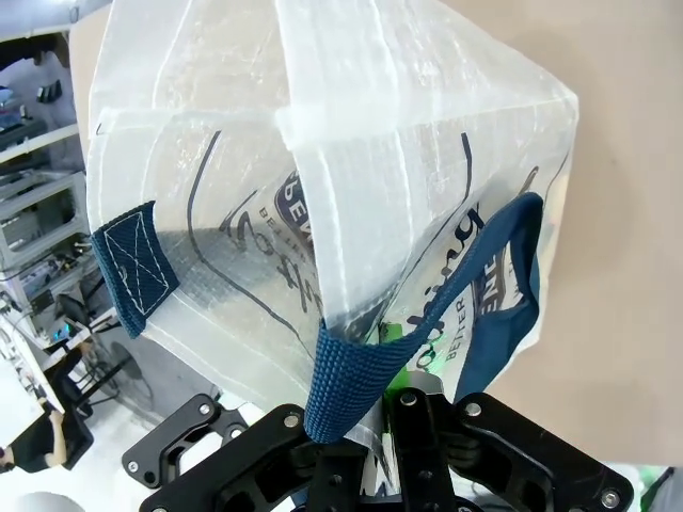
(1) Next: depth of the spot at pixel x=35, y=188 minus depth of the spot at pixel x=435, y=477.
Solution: ~1.61 m
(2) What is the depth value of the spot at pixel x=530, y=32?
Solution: ~0.25 m
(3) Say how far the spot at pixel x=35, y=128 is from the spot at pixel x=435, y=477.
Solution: ~2.93 m
